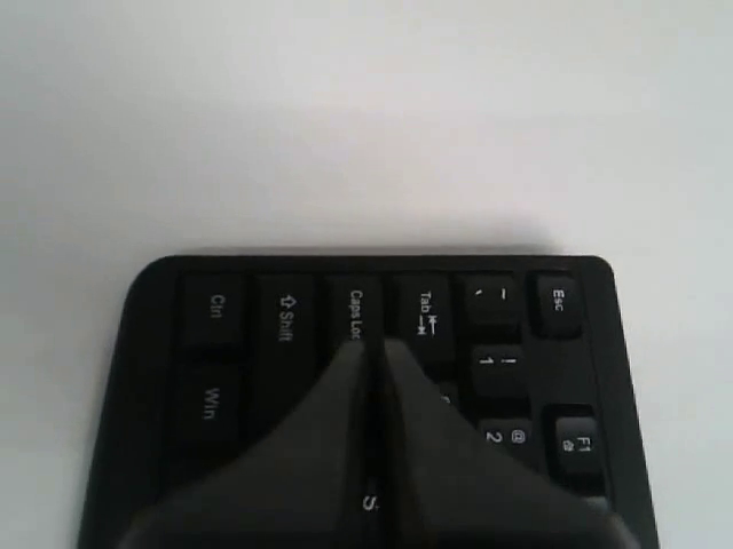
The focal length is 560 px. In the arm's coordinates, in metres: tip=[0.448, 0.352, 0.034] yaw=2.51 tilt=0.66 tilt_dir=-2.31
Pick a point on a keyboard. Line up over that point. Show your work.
Keyboard: pixel (227, 340)
Where the gripper would land: (354, 413)
Gap right in the image ~ -0.035 m
Gap up in the image ~ 0.018 m
Image right, in the arm's axes = (cos(yaw), sin(yaw)) = (cos(2.51), sin(2.51)) = (-0.807, 0.590)
Image up, in the arm's axes = (-sin(yaw), cos(yaw)) = (-0.590, -0.807)
Move = gap right * image right + gap up * image up = -0.035 * (-0.807, 0.590) + 0.018 * (-0.590, -0.807) = (0.018, -0.035) m
Goal = tip + move = (0.448, 0.352) + (0.018, -0.035) = (0.466, 0.317) m
Distance to move = sqrt(0.018**2 + (-0.035)**2) = 0.039 m
Lined up to begin with (within 0.02 m)? 0.039 >= 0.02, so no
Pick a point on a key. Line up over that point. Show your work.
Key: pixel (212, 296)
Where the gripper would land: (354, 413)
Gap right in the image ~ -0.040 m
Gap up in the image ~ 0.030 m
Image right, in the arm's axes = (cos(yaw), sin(yaw)) = (cos(2.51), sin(2.51)) = (-0.807, 0.590)
Image up, in the arm's axes = (-sin(yaw), cos(yaw)) = (-0.590, -0.807)
Move = gap right * image right + gap up * image up = -0.040 * (-0.807, 0.590) + 0.030 * (-0.590, -0.807) = (0.015, -0.048) m
Goal = tip + move = (0.448, 0.352) + (0.015, -0.048) = (0.463, 0.304) m
Distance to move = sqrt(0.015**2 + (-0.048)**2) = 0.050 m
Lined up to begin with (within 0.02 m)? 0.050 >= 0.02, so no
